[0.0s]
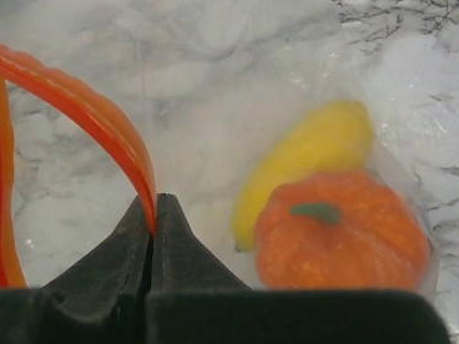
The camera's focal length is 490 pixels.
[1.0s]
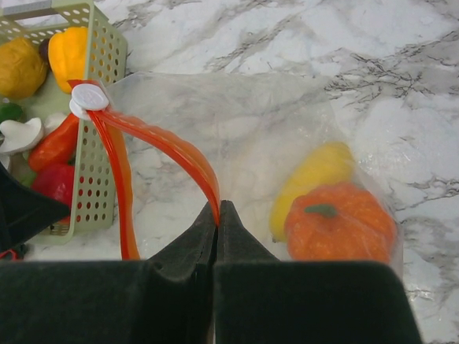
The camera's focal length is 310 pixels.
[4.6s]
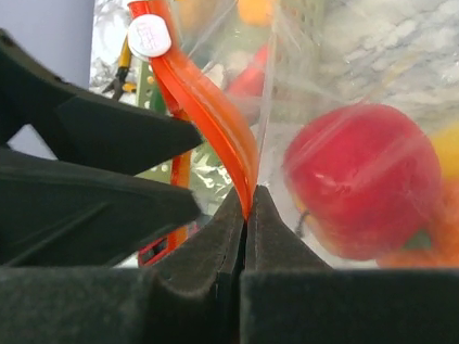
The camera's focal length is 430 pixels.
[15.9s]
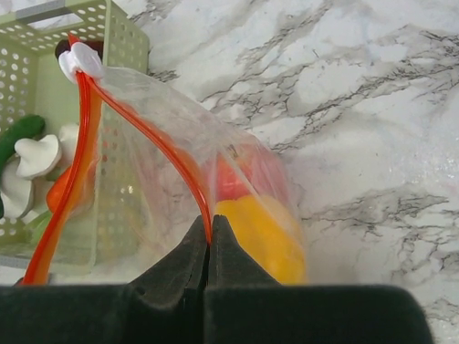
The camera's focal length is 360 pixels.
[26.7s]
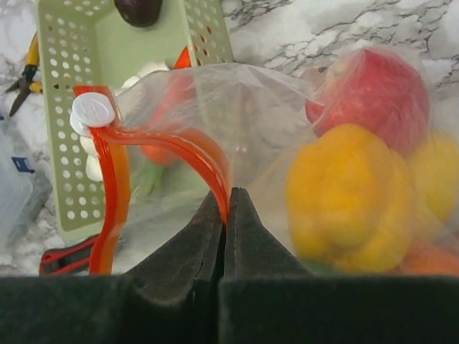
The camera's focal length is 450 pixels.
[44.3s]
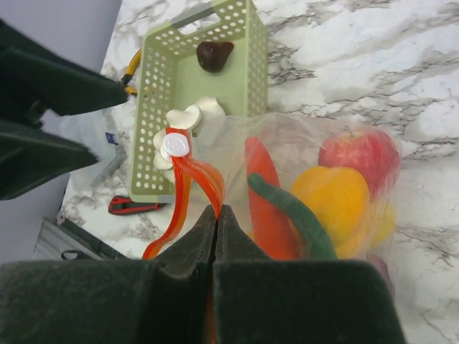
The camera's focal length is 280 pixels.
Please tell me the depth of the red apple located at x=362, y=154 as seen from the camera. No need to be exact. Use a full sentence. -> The red apple located at x=362, y=154 sits 29 cm from the camera.
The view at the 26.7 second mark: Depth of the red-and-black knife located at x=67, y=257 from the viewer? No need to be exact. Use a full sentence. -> The red-and-black knife located at x=67, y=257 is at a depth of 57 cm.
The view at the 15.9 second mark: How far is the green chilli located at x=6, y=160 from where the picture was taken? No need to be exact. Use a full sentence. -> The green chilli located at x=6, y=160 appears at a camera distance of 43 cm.
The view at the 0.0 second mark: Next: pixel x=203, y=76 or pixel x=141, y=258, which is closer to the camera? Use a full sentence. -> Between pixel x=203, y=76 and pixel x=141, y=258, the one that comes first in depth is pixel x=141, y=258.
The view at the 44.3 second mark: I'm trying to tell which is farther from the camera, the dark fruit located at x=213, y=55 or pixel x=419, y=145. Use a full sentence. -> For the dark fruit located at x=213, y=55 versus pixel x=419, y=145, the deeper object is the dark fruit located at x=213, y=55.
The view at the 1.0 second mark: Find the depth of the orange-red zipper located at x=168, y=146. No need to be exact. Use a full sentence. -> The orange-red zipper located at x=168, y=146 appears at a camera distance of 14 cm.
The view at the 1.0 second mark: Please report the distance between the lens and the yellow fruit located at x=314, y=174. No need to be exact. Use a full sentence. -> The distance from the camera to the yellow fruit located at x=314, y=174 is 31 cm.
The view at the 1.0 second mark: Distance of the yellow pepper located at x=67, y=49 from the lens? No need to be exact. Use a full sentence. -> Seen from the camera, the yellow pepper located at x=67, y=49 lies at a depth of 38 cm.
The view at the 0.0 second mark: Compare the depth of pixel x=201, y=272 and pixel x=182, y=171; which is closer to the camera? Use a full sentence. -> Out of pixel x=201, y=272 and pixel x=182, y=171, closest to the camera is pixel x=201, y=272.
